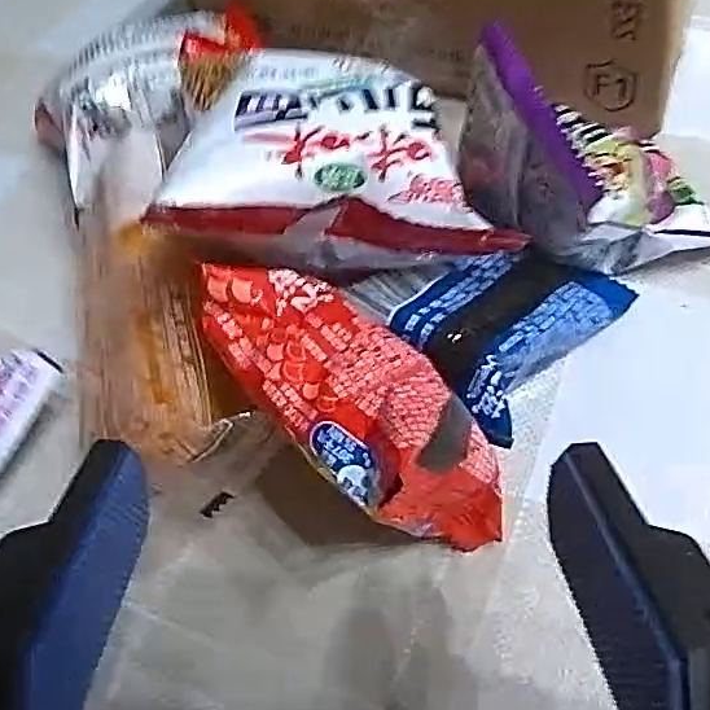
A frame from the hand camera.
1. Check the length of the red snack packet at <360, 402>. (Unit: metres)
0.092
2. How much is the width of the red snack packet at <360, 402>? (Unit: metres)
0.033
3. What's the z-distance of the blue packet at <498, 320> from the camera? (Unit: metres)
0.206
